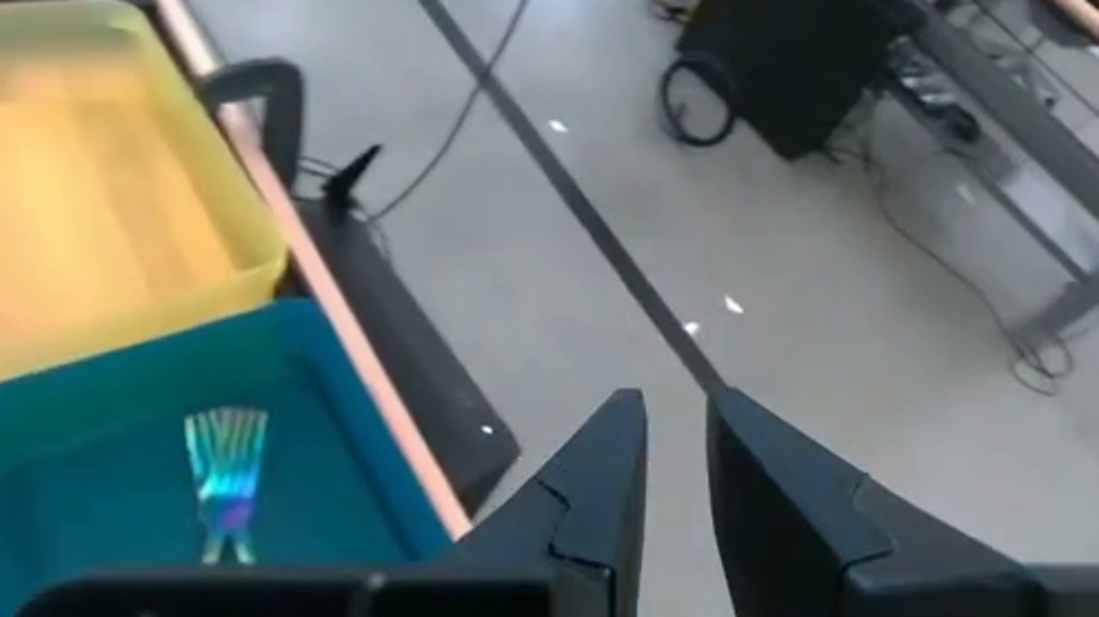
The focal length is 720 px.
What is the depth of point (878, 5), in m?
1.970
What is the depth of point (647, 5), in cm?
266.5
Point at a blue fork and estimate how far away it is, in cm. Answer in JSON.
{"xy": [223, 429], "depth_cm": 41.9}
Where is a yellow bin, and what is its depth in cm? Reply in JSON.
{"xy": [94, 234], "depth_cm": 46.5}
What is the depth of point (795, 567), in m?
0.070
